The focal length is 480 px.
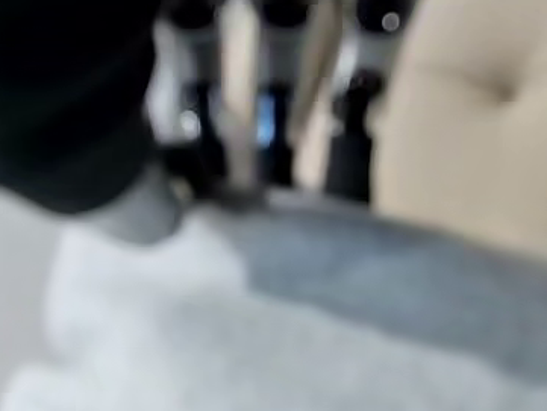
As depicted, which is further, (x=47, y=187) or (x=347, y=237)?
(x=347, y=237)

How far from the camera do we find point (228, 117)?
0.117 metres

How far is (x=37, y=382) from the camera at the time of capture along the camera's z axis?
0.119 metres

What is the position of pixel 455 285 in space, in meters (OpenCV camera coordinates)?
(0.039, 0.017, 0.105)

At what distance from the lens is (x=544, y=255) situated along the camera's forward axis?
106mm

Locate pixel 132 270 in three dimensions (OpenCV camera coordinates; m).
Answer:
(-0.035, 0.016, 0.118)

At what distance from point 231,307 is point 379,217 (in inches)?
1.57

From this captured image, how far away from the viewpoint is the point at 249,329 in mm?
110

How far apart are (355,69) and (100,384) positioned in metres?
0.094

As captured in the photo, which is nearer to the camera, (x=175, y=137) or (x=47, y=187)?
(x=47, y=187)

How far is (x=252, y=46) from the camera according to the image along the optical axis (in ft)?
0.367

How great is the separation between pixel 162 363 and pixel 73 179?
0.056 meters

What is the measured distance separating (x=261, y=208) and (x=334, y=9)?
57 mm

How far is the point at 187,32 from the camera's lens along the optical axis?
10.7cm

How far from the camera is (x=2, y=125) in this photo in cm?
5.5

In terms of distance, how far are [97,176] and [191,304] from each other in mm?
51

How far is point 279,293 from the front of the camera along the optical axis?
0.366 ft

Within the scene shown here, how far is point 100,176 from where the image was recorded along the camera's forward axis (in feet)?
0.237

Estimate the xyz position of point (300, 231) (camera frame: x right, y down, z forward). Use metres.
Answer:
(0.006, 0.006, 0.109)

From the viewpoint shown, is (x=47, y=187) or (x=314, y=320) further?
(x=314, y=320)

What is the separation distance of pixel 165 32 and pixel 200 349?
7.2 cm
